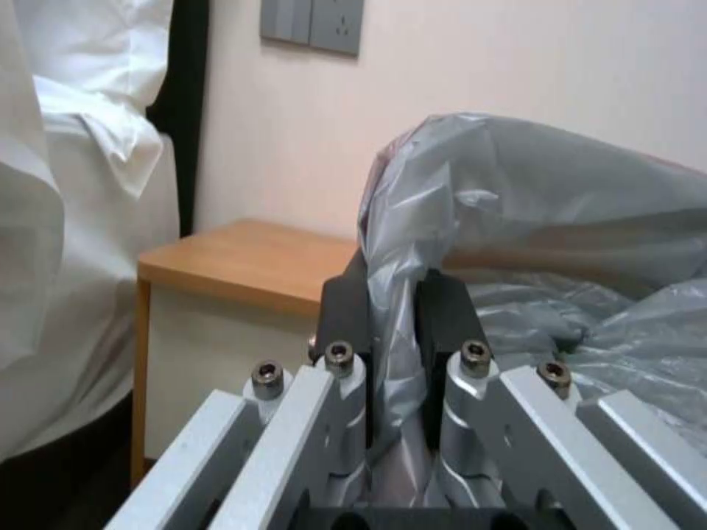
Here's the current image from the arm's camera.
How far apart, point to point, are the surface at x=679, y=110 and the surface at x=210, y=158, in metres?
~0.83 metres

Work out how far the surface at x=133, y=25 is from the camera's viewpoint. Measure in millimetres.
~480 millimetres

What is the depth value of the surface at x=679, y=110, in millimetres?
~621 millimetres

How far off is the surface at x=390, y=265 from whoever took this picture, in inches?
~5 inches

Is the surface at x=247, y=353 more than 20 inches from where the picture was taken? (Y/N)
N

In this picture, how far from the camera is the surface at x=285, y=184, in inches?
~26 inches

